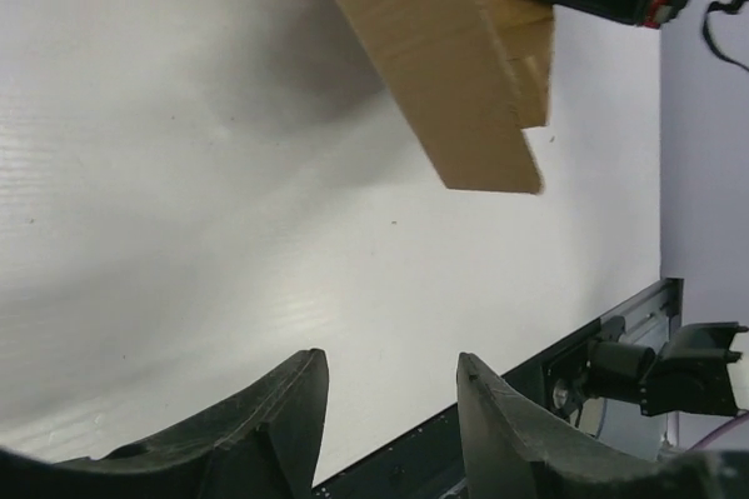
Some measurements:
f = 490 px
Along the tool axis, the paper box located at column 463, row 88 sits beyond the tool tip by 10.6 cm.
The black-and-white arm joint located at column 700, row 375 lies ahead of the gripper tips, along the gripper axis, by 14.4 cm.
The side-to-side move that centers the gripper on the black-and-white arm joint located at column 700, row 375 is 26.4 cm to the right.
The arm's lateral step to align the jaws with the paper box located at column 463, row 88 is 2.6 cm to the right.
